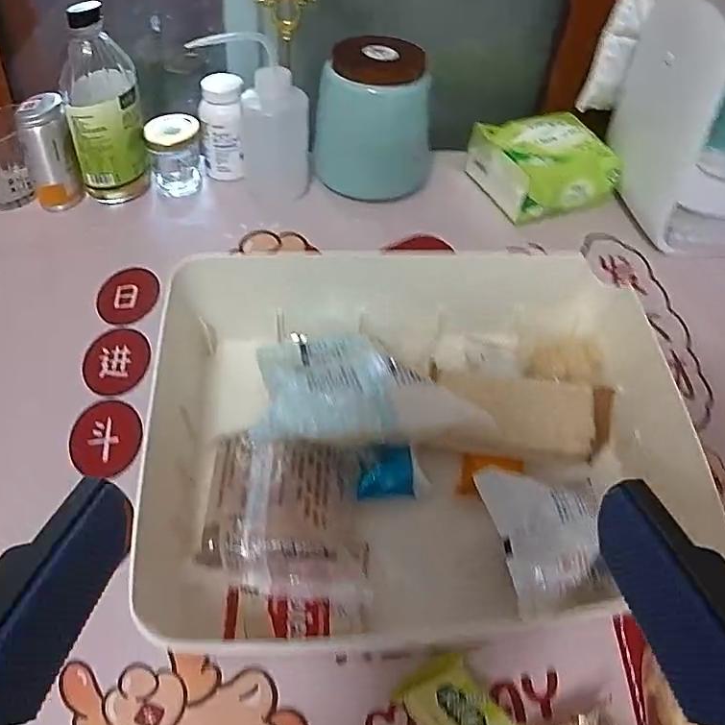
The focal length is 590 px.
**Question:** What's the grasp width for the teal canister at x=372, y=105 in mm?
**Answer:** 101

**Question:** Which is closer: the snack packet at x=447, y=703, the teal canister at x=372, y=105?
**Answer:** snack packet

